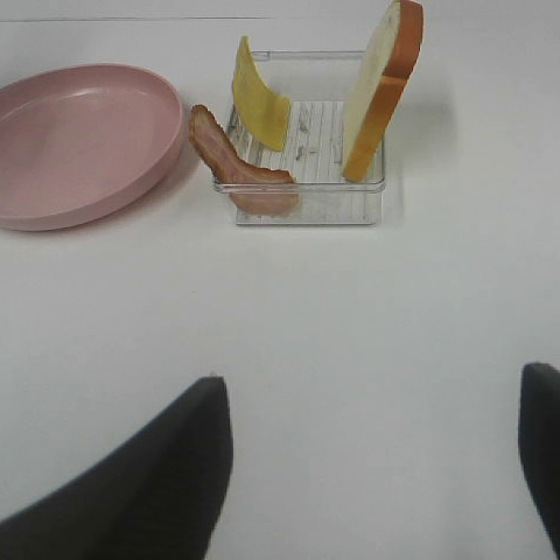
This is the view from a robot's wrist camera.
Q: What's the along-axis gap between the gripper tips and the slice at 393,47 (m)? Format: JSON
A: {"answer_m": 0.324}
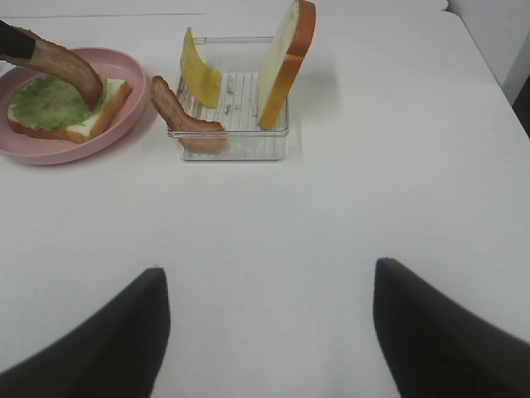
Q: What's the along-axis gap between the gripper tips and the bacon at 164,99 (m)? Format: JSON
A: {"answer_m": 0.338}
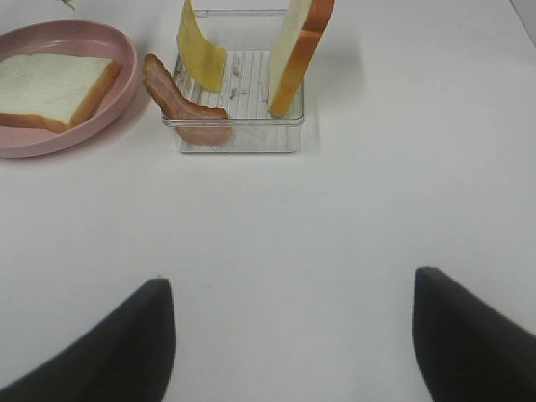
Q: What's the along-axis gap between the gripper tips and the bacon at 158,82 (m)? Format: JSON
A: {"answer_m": 0.335}
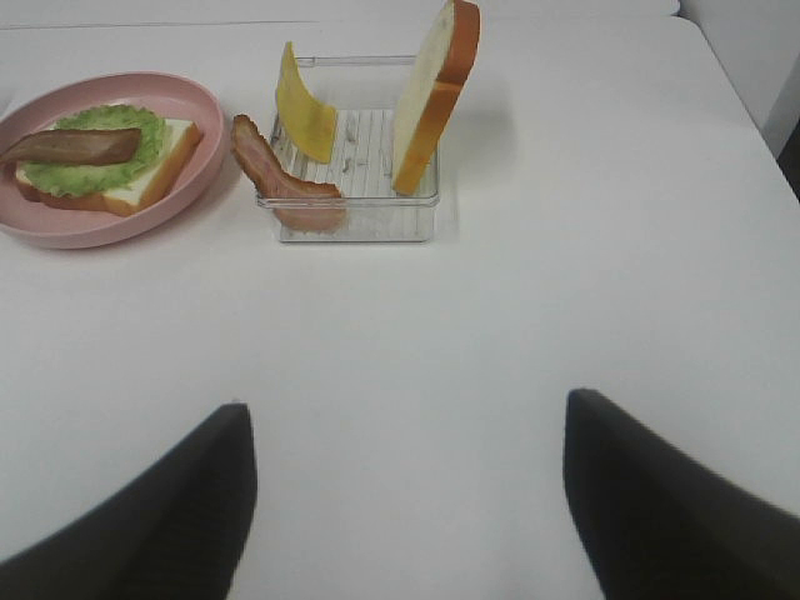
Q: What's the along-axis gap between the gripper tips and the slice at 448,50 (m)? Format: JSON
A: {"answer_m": 0.324}
